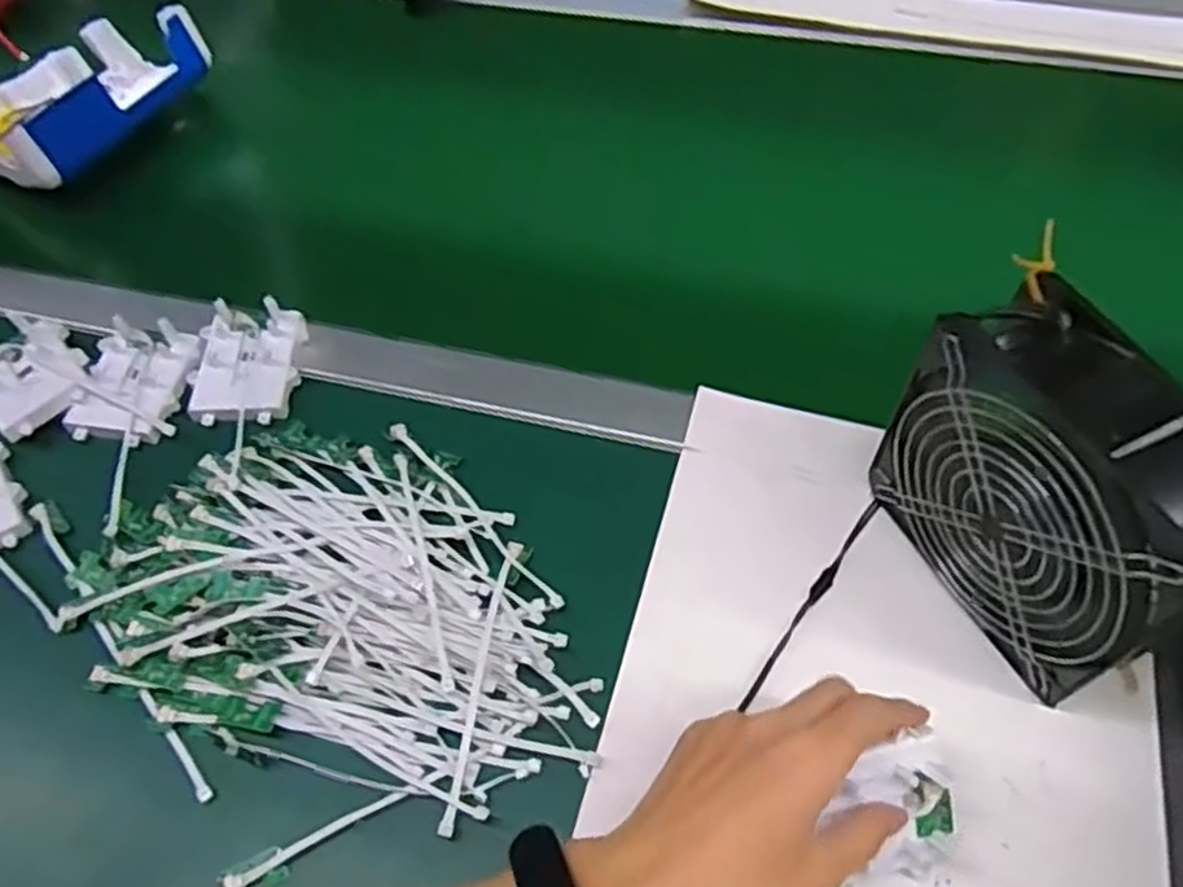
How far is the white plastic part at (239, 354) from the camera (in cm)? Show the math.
Opposite edges: (268, 299), (267, 423)
Actual size ~ 8.1 cm
Size in pixels = sqrt((268 - 267)**2 + (423 - 299)**2) = 124 px
Focal length ~ 860 px
Depth = focal length * actual size / size in pixels = 860 * 8.1 / 124 = 56.2 cm
